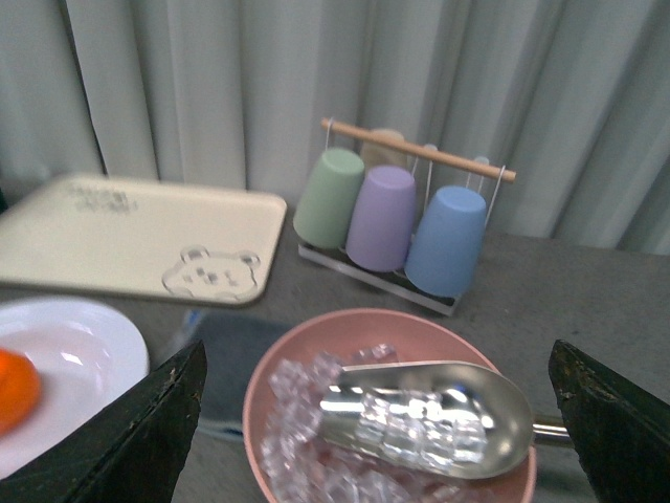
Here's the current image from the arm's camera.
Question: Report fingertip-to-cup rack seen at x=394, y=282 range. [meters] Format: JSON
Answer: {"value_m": 0.448}

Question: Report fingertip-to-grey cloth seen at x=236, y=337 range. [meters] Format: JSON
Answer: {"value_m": 0.363}

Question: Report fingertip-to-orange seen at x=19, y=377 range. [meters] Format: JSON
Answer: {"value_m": 0.375}

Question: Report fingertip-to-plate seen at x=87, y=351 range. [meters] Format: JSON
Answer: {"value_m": 0.420}

